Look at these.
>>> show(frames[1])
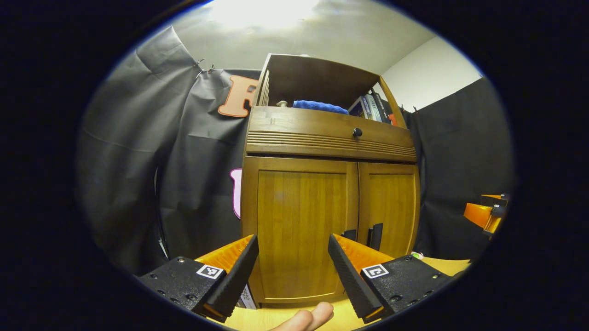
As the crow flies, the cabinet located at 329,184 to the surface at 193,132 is 59.3 centimetres.
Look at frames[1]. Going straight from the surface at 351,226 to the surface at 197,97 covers 87.2 centimetres.
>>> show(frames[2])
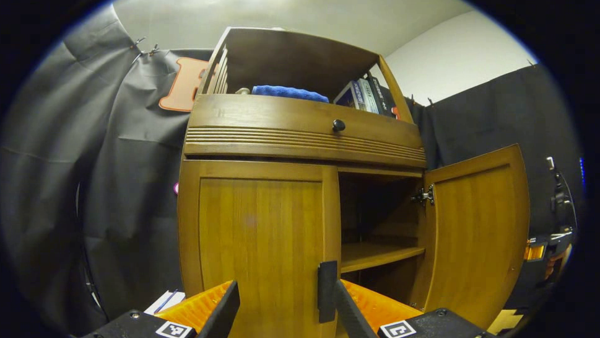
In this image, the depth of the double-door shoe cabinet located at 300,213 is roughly 30.5 centimetres.
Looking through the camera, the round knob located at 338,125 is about 35.0 centimetres away.
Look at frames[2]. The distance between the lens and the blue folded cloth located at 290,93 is 40.2 centimetres.
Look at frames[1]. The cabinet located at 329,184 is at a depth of 31.5 centimetres.
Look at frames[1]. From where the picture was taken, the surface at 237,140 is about 64.3 centimetres away.
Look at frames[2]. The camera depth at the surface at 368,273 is 60.0 centimetres.
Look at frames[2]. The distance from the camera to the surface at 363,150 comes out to 36.8 centimetres.
